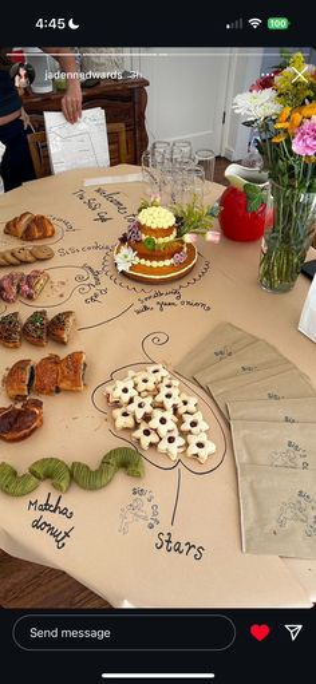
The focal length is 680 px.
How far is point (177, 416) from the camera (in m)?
1.721
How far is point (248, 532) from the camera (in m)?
1.502
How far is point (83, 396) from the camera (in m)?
1.776
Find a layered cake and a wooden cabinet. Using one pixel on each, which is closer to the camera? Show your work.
Layered cake: at (154, 248), depth ~ 212.1 cm
Wooden cabinet: at (114, 107), depth ~ 382.3 cm
Comparison: 212.1 < 382.3
Closer to the camera: layered cake
